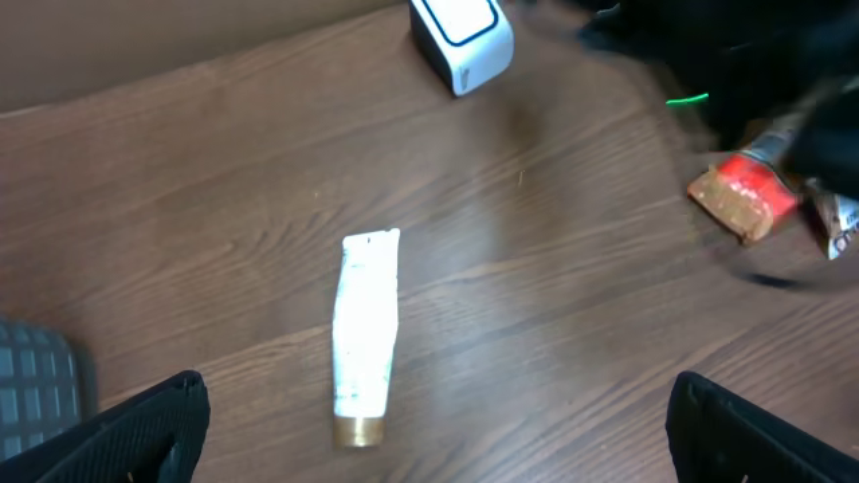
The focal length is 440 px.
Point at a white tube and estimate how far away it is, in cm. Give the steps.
Position in the image: (365, 337)
Edges: (363, 447), (366, 233)
Size in pixels = √((366 − 363)² + (447 − 233)²) = 214 px
Real size ≈ 21.9 cm
Depth = focal length × real size ÷ size in pixels = 440 × 21.9 ÷ 214 = 45.0 cm
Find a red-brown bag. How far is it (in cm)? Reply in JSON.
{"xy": [745, 195], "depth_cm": 47.9}
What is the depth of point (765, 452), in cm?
6.3
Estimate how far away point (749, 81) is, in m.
0.205
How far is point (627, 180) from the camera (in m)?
0.519
